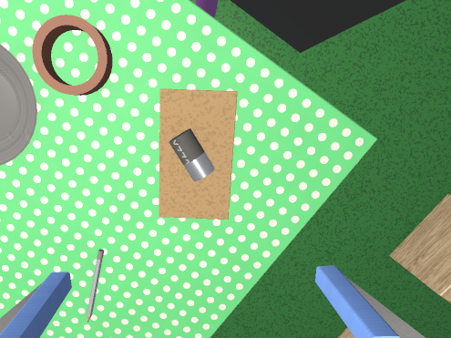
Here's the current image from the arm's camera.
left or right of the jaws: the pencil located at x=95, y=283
Left.
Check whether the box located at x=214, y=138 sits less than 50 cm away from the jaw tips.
Yes.
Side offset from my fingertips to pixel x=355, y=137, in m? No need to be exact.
0.25 m to the right.
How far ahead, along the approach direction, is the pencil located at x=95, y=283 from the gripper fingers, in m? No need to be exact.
Roughly 0.31 m.
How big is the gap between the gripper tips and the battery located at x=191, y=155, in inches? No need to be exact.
Roughly 9 in.
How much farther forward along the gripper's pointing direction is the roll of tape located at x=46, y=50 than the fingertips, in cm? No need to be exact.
Roughly 30 cm.
